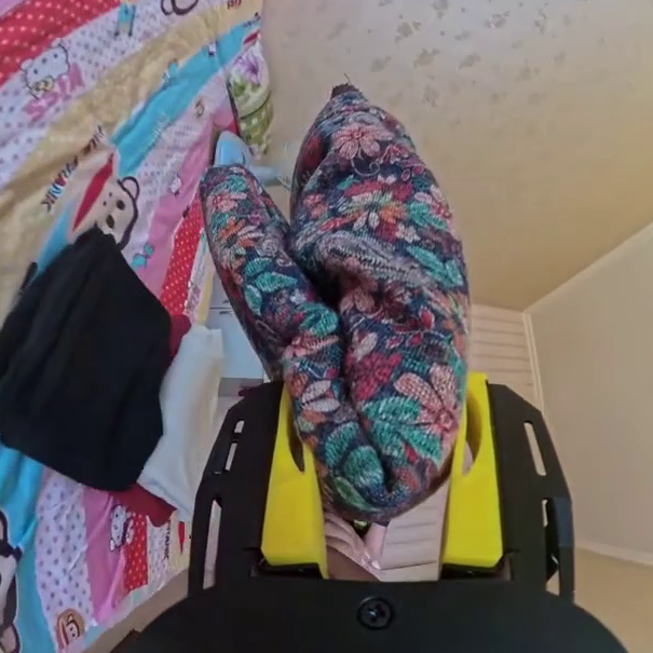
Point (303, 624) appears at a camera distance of 1.5 in.
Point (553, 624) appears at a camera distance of 1.0 in.
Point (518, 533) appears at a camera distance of 2.0 in.
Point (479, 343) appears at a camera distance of 93.1 in.
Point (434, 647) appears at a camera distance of 1.2 in.
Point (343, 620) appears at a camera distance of 1.5 in.
